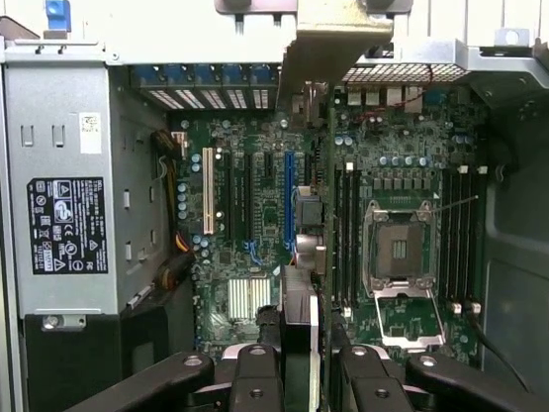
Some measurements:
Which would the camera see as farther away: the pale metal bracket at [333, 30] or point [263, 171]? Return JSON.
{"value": "point [263, 171]"}

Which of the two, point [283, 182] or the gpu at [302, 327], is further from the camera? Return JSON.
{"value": "point [283, 182]"}

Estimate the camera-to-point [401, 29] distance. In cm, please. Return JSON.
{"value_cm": 41}

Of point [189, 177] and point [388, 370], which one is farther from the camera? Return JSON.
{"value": "point [189, 177]"}

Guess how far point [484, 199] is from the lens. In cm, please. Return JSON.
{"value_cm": 40}

